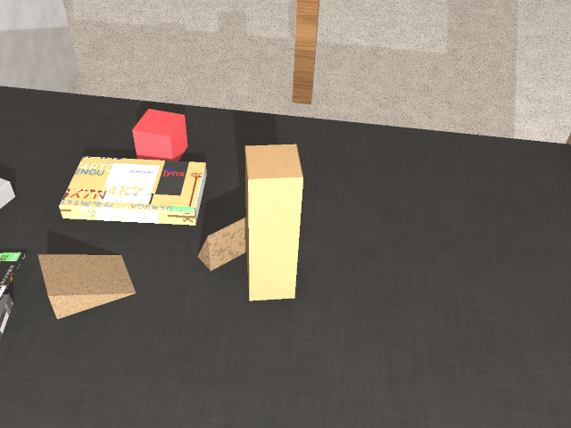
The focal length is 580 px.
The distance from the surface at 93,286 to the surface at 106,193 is 0.125 m.
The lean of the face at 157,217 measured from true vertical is 0 degrees.
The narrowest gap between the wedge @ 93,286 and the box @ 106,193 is 0.047 m.
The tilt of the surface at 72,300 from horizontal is 89 degrees.
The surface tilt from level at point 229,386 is 0 degrees.
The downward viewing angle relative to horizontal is 43 degrees.
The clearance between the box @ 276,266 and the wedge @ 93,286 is 0.105 m.
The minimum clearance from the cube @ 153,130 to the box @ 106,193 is 0.009 m.
